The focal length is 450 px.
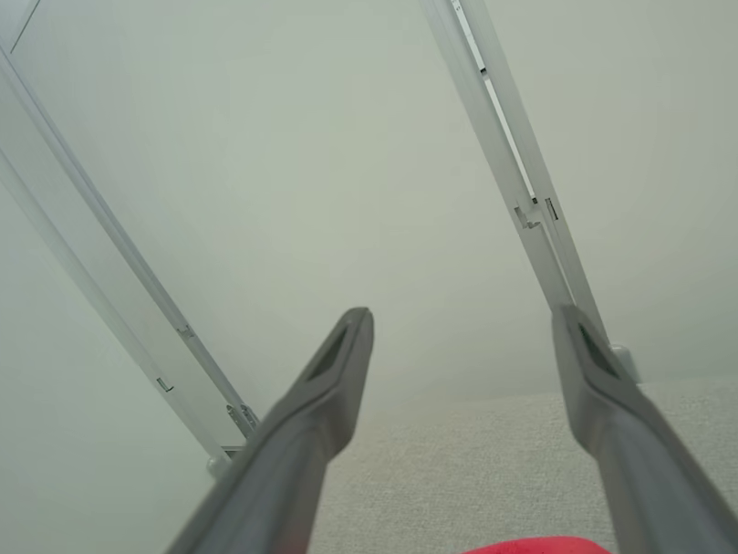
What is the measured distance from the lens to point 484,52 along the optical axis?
597 millimetres

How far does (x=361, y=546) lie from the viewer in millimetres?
386

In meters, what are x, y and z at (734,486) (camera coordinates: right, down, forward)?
(0.231, 0.134, 0.247)

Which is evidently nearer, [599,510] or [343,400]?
[343,400]

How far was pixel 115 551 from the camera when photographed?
0.935 metres

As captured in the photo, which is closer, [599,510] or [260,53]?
[599,510]

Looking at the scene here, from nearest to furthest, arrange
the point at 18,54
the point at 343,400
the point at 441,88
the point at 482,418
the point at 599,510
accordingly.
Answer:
the point at 343,400, the point at 599,510, the point at 482,418, the point at 441,88, the point at 18,54

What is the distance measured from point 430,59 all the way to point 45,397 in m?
0.931

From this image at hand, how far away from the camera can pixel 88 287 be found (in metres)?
1.067

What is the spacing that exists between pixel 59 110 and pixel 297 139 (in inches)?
27.25

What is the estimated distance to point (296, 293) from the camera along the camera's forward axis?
104.8cm

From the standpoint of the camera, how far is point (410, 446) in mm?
490

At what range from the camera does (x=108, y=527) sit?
941 mm

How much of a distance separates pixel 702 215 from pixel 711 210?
0.46 inches

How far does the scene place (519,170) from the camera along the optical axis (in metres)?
0.639

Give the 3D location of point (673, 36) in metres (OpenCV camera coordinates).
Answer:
(0.345, -0.277, 0.464)

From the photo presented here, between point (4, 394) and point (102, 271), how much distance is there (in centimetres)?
42.5

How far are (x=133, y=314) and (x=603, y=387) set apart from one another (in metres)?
1.377

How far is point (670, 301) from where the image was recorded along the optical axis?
1.927 feet

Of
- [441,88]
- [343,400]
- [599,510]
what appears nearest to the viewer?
[343,400]

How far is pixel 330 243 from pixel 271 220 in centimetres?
14.7

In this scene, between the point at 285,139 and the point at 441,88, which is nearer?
the point at 441,88

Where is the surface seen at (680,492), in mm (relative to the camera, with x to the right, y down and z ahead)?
(46, 32, 59)
